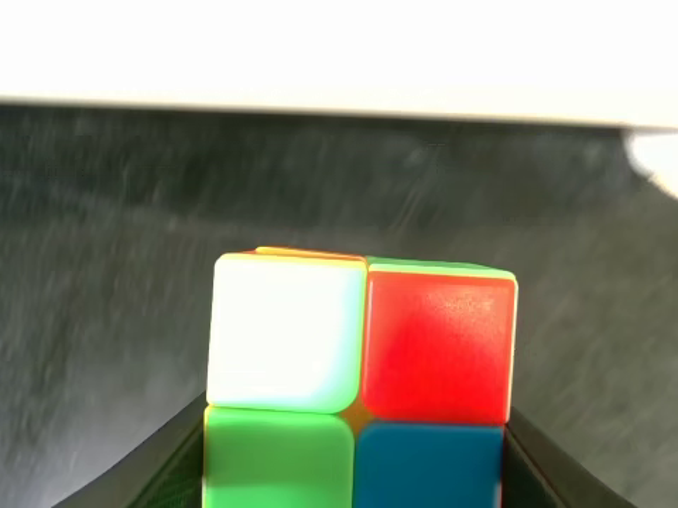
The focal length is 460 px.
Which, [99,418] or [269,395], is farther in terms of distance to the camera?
[99,418]

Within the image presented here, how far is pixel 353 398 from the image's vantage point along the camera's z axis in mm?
76

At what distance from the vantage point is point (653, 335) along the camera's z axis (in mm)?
282

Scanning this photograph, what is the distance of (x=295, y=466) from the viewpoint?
0.071 meters

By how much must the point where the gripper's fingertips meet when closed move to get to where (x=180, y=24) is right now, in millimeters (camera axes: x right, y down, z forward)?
(-70, -127, 96)

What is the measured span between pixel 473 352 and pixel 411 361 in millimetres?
11

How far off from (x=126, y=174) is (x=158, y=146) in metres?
0.025

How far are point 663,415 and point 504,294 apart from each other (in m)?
0.268

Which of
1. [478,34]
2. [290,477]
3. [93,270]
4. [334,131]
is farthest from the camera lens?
[334,131]

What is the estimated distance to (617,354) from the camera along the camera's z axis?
27.6 centimetres

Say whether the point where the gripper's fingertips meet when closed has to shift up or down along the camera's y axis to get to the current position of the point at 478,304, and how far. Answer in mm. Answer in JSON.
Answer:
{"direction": "up", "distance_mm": 23}

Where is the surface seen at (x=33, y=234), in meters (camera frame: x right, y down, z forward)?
(-0.166, -0.010, 0.255)

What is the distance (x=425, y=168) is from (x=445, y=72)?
90 millimetres

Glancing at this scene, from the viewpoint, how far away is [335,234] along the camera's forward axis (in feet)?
0.904

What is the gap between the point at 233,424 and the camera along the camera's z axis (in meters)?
0.077

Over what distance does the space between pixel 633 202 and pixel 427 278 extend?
301 mm

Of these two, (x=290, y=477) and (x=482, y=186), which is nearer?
(x=290, y=477)

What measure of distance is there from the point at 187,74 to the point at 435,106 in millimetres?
109

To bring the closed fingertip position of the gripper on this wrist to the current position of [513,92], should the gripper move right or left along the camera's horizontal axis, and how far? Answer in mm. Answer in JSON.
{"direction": "right", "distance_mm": 79}

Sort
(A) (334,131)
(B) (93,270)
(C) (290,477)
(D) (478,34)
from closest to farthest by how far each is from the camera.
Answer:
(C) (290,477) < (D) (478,34) < (B) (93,270) < (A) (334,131)

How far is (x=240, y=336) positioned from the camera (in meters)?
0.078

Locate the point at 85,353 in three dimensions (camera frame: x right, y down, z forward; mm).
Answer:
(-130, 51, 240)

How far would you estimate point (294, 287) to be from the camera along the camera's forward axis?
7.8 centimetres

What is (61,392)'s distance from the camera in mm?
233

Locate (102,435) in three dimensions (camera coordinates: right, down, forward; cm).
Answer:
(-11.7, 9.0, 23.0)

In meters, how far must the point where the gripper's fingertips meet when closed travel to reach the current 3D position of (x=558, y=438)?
0.212
